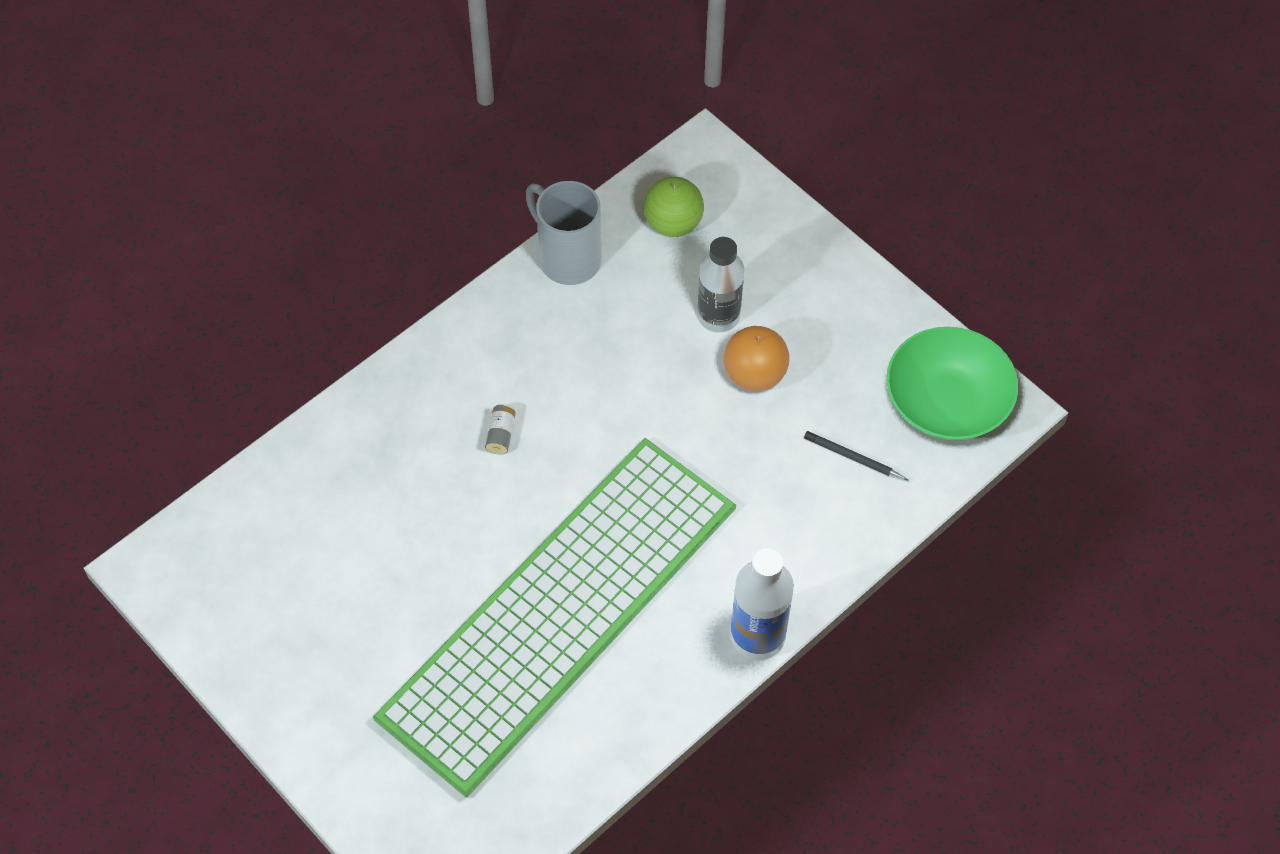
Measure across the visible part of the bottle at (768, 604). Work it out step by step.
Real span ≈ 5.7 cm
Edge pixels: (734, 600), (790, 608)
Span in the image = √((790 − 734)² + (608 − 600)²) = 57 px
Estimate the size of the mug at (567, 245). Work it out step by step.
Real span ≈ 11.8 cm
Edge pixels: (561, 182), (571, 284)
Span in the image = √((571 − 561)² + (284 − 182)²) = 102 px
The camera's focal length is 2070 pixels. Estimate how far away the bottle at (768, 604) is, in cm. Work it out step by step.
Distance from the camera = focal length × real span / span in the image = 2070 × 5.7 / 57 = 207.0 cm
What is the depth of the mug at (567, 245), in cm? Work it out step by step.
Distance from the camera = focal length × real span / span in the image = 2070 × 11.8 / 102 = 239.5 cm
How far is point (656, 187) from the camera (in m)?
2.41
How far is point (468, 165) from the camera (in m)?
3.37
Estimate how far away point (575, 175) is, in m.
3.36
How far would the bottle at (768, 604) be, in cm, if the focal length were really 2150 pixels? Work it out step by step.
Distance from the camera = focal length × real span / span in the image = 2150 × 5.7 / 57 = 215.0 cm
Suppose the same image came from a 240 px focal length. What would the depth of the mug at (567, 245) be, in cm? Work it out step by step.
Distance from the camera = focal length × real span / span in the image = 240 × 11.8 / 102 = 27.8 cm
